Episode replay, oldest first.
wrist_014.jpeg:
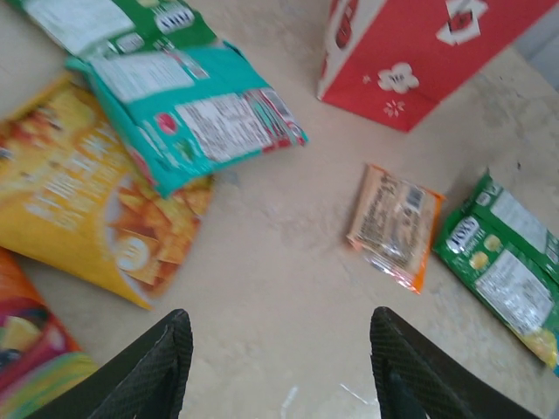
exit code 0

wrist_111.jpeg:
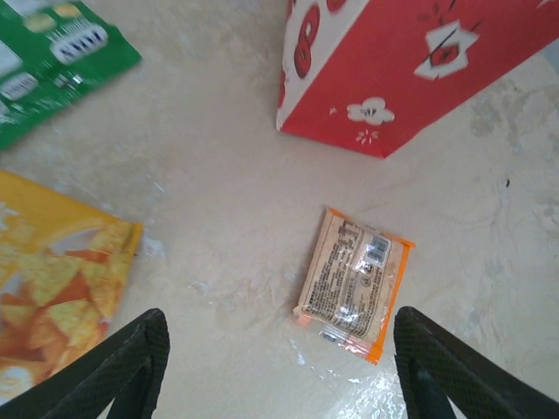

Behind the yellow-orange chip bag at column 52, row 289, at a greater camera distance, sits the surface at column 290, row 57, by 7.4 cm.
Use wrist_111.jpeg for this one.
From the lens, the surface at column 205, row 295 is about 23.7 cm away.
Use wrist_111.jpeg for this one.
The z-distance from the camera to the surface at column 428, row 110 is 24.8 cm.
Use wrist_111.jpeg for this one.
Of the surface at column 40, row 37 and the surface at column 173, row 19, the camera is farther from the surface at column 173, row 19.
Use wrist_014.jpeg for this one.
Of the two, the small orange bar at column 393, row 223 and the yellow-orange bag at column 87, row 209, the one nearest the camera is the yellow-orange bag.
